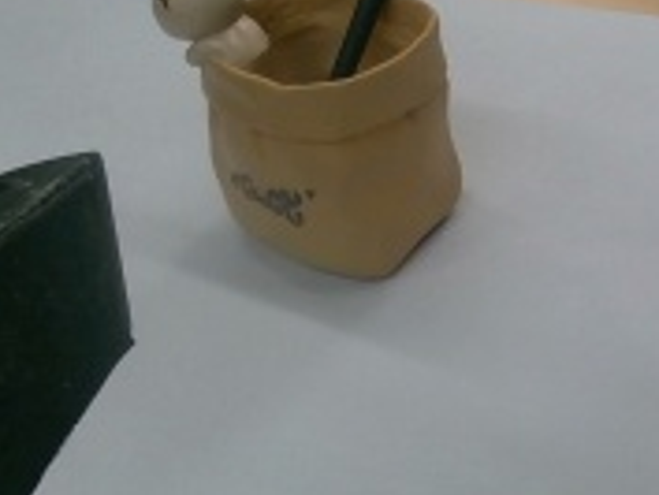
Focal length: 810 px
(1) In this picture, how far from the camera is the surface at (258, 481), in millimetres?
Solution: ~225 mm.
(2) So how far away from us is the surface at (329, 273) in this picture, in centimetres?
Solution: ~28.3 cm.
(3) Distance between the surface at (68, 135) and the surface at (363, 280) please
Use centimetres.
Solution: ~18.4 cm.
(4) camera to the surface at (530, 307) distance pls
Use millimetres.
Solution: ~249 mm.
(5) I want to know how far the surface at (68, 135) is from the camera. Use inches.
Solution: ~15.4 in.
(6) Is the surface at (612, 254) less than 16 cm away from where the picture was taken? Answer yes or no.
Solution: No.
